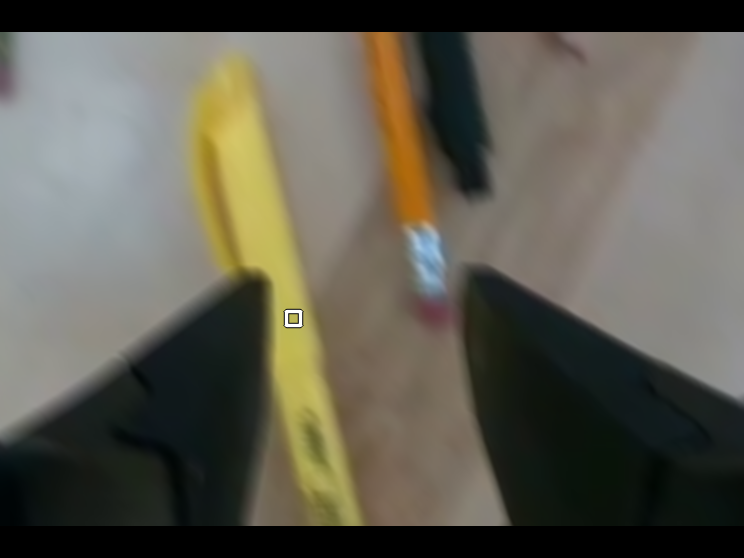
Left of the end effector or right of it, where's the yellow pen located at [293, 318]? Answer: left
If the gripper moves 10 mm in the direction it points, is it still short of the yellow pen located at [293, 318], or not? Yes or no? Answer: yes
